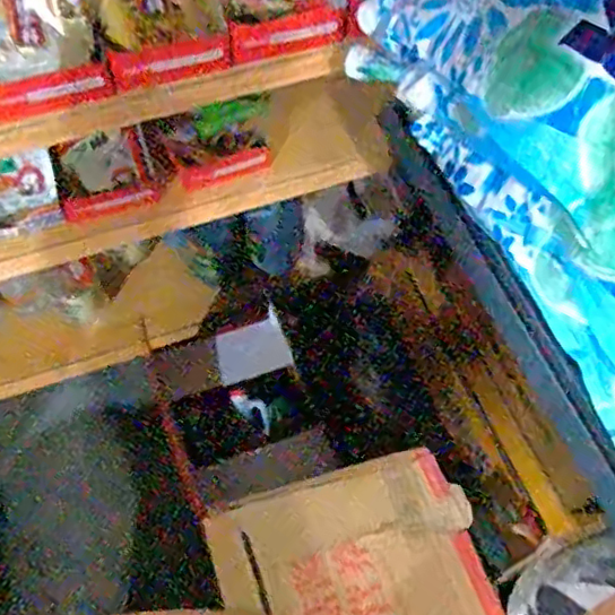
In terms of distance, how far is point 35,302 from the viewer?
123.2 centimetres

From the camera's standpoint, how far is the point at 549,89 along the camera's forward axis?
48.6 centimetres

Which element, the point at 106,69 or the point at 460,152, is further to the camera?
the point at 106,69

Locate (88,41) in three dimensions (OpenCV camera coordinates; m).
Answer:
(-0.271, -0.328, 0.811)

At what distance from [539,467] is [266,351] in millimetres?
508

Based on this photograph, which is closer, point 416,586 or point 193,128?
point 416,586

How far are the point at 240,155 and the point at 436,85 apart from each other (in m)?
0.469

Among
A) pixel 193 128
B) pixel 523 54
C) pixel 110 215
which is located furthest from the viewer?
pixel 110 215

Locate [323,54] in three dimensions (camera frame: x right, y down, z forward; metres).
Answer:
(0.021, -0.354, 0.956)

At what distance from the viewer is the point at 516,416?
79.3cm

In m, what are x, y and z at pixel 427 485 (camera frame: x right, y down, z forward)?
(0.120, 0.180, 0.672)

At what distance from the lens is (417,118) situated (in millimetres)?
636

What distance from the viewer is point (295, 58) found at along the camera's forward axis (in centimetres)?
94.2

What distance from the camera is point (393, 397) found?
0.934m

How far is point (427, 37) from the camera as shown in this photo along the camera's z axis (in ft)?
1.980

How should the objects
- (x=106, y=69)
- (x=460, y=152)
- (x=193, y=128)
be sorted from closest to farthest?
(x=460, y=152) → (x=106, y=69) → (x=193, y=128)

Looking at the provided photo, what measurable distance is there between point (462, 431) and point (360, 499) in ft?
0.732

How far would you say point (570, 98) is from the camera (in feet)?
1.550

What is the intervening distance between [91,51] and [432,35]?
0.443 metres

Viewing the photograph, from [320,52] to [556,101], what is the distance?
540 mm

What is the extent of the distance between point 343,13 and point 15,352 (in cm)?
86.7

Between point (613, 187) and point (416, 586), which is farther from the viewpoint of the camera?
point (416, 586)

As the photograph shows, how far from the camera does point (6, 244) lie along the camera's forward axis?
1.005 metres
